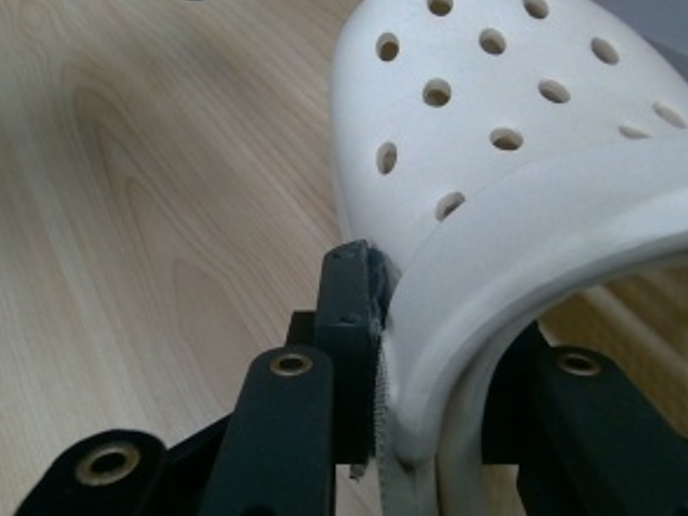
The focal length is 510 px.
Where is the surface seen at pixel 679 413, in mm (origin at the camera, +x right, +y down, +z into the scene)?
(82, 38, 121)

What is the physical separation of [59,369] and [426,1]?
0.633 feet

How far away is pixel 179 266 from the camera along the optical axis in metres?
0.21

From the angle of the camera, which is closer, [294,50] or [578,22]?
[578,22]

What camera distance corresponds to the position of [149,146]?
0.819ft

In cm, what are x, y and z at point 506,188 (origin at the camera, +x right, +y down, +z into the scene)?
(2.3, -1.0, 7.1)

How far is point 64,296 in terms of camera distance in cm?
22.5

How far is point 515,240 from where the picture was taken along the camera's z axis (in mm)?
63

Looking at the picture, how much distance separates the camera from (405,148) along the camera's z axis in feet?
0.31

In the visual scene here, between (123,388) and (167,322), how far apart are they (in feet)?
0.10

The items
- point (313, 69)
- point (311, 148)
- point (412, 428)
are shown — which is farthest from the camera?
point (313, 69)

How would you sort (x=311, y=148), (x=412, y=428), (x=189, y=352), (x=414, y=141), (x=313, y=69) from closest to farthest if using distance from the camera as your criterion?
1. (x=412, y=428)
2. (x=414, y=141)
3. (x=189, y=352)
4. (x=311, y=148)
5. (x=313, y=69)

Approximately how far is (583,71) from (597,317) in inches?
2.45

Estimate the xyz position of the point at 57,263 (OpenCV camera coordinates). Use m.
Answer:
(-0.130, 0.003, 0.235)

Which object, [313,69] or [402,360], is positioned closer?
[402,360]

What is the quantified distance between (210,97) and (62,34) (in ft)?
0.47

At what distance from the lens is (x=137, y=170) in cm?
24.5

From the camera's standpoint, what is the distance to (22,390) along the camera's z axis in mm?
211

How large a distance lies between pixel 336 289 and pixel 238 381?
11.2 cm

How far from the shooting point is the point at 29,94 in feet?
0.99

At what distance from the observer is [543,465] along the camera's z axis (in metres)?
0.07

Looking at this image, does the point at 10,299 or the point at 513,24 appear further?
the point at 10,299

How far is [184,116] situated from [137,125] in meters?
0.03
